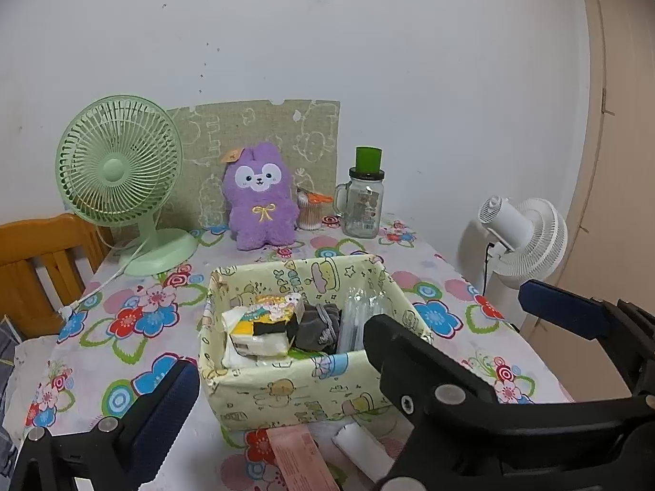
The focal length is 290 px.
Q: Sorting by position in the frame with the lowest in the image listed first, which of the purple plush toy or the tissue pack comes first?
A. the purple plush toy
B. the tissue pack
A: B
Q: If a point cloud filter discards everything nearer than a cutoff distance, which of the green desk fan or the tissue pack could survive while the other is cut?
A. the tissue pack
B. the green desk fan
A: B
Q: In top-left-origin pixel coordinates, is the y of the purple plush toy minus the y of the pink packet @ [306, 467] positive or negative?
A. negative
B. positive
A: A
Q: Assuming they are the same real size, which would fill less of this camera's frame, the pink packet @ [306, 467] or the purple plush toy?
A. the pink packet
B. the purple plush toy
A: B
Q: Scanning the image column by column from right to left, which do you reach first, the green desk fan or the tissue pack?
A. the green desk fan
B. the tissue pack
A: B
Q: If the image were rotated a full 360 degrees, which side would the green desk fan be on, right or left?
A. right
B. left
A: B
